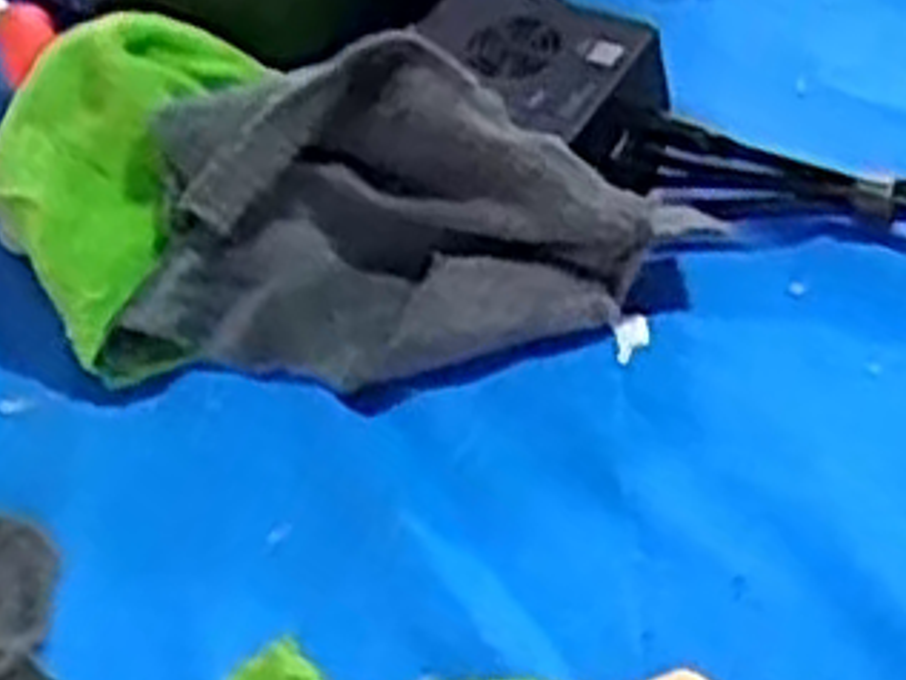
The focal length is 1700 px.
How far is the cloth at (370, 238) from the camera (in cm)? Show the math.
Edges: (119, 356), (675, 211)
Real size ~ 17.2 cm
Apparent size = sqrt((675 - 119)**2 + (356 - 211)**2) = 575 px
Depth = focal length * real size / apparent size = 1700 * 17.2 / 575 = 50.9 cm
